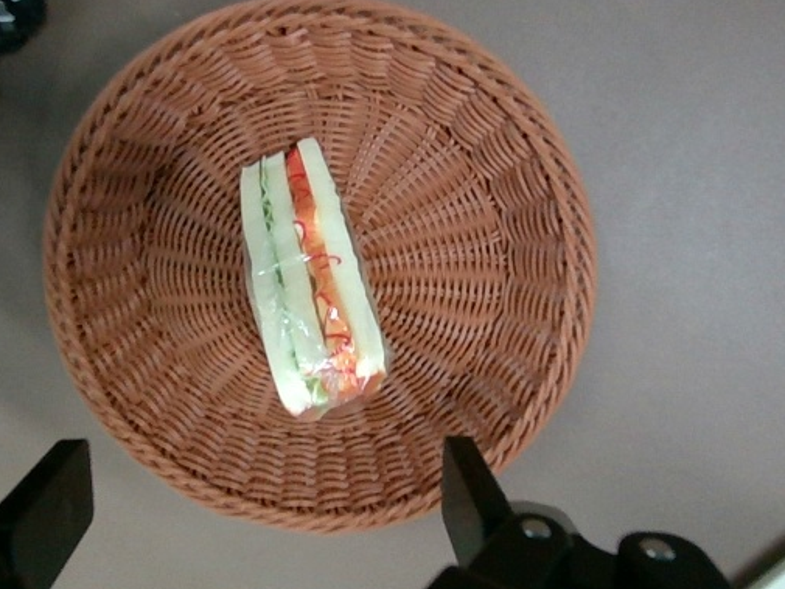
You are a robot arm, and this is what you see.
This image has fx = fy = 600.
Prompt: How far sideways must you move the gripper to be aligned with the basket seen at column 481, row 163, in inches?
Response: 3.6 inches to the right, roughly.

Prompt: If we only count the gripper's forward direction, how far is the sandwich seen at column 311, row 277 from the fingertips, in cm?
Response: Something like 13.9 centimetres.

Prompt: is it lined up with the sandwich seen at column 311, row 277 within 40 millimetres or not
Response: Yes.

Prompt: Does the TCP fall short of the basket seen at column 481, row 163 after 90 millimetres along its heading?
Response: Yes.

